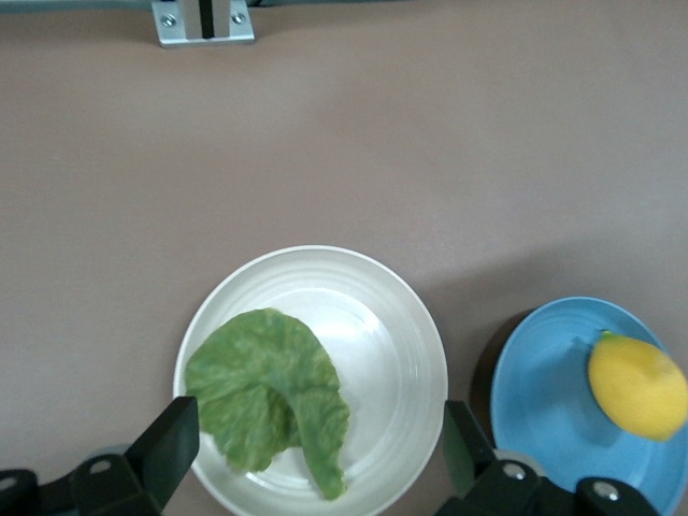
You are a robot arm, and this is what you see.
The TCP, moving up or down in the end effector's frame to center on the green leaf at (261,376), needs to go 3 cm down.
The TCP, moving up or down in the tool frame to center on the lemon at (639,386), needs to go 5 cm down.
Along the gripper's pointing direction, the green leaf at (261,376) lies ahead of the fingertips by 12 cm.
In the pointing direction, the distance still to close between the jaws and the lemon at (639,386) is 15 cm.
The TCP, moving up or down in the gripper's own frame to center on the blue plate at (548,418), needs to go 9 cm down.
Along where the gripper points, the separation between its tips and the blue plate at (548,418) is 18 cm.
